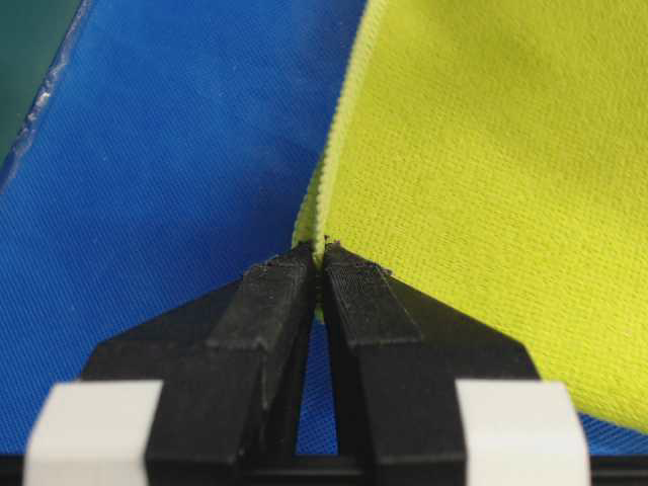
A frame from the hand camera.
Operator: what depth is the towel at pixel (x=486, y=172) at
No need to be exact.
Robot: 17cm.
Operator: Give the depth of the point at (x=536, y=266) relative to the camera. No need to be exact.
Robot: 16cm.
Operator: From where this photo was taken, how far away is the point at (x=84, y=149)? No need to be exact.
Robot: 19cm.
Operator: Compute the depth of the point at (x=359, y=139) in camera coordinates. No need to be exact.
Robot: 17cm.
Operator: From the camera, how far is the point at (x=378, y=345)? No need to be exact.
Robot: 9cm.
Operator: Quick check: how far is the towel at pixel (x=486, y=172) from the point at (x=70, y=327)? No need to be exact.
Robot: 12cm.
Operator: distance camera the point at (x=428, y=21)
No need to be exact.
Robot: 18cm.
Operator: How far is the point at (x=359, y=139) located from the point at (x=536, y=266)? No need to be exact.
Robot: 6cm.
